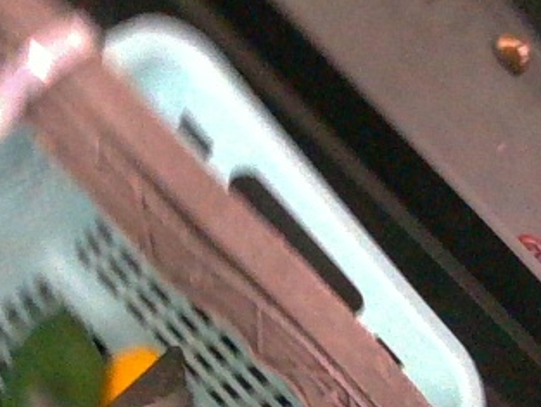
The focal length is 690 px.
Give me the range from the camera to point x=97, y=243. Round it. about 42 centimeters
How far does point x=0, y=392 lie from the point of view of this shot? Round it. about 40 centimeters
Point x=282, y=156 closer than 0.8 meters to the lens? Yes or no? yes
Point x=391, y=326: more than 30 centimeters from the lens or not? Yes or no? yes
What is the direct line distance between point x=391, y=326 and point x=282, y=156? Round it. about 10 centimeters
